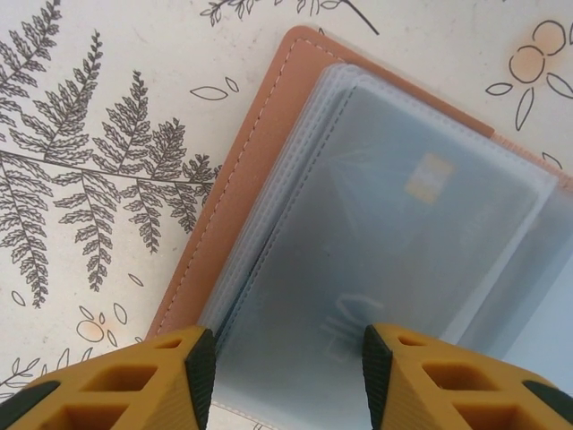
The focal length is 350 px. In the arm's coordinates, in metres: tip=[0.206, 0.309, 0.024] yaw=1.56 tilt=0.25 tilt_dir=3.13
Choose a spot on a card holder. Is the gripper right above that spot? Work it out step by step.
Card holder: pixel (392, 215)
Where the gripper would land: (289, 337)
Offset right in the picture ~ 0.027 m
Offset up in the picture ~ 0.033 m
Picture right, in the arm's axes = (cos(yaw), sin(yaw)) = (cos(1.56), sin(1.56)) = (0.011, 1.000)
Picture up, in the arm's axes = (-sin(yaw), cos(yaw)) = (-1.000, 0.011)
Move = offset right * picture right + offset up * picture up = 0.027 * (0.011, 1.000) + 0.033 * (-1.000, 0.011) = (-0.033, 0.027) m
Goal = tip + move = (0.206, 0.309) + (-0.033, 0.027) = (0.173, 0.336) m
Length of the move = sqrt((-0.033)**2 + 0.027**2) = 0.043 m
Lined up (within 0.02 m)? 0.043 >= 0.02, so no
